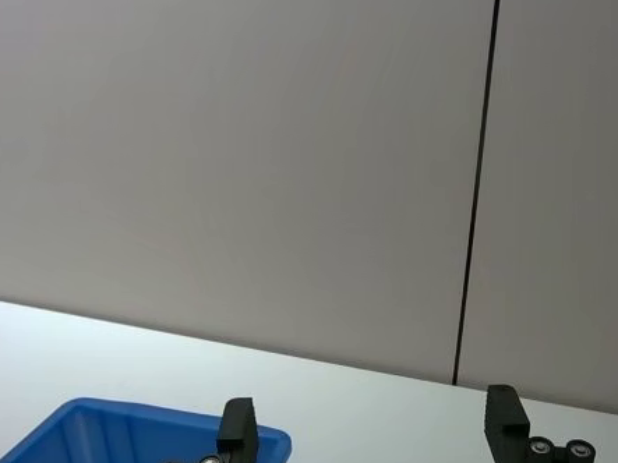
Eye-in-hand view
By my estimate, the surface at 335,70 is 50 centimetres from the camera.
By my estimate, the surface at 413,399 is 52 centimetres from the camera.
The surface at 10,35 is at a depth of 60 centimetres.
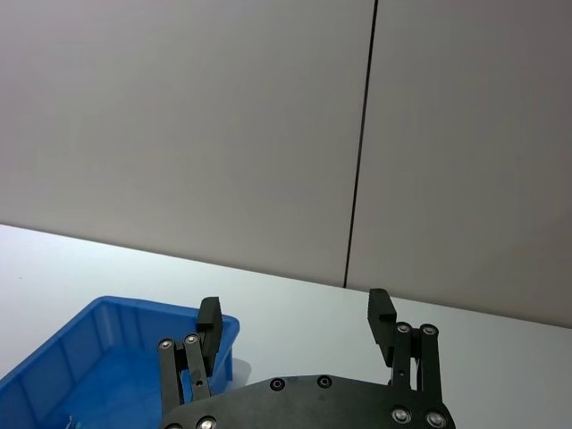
By my estimate, the surface at 345,263 is 56 centimetres from the camera.
By my estimate, the surface at 355,314 is 51 centimetres from the camera.
The surface at 304,337 is at a depth of 46 centimetres.
